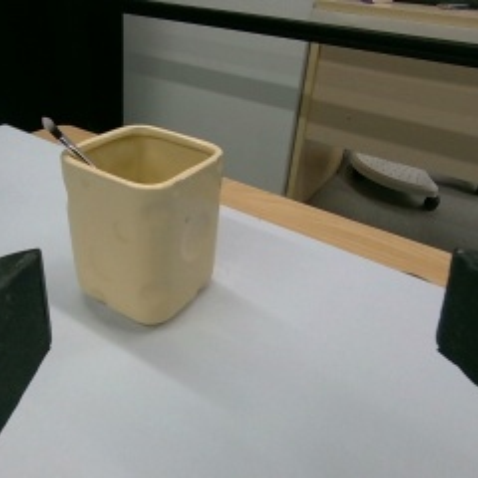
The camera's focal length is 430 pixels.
the cup span across (mm)	96
the thin dark-tipped stick z-depth (mm)	260
the cup range from camera (mm)	242
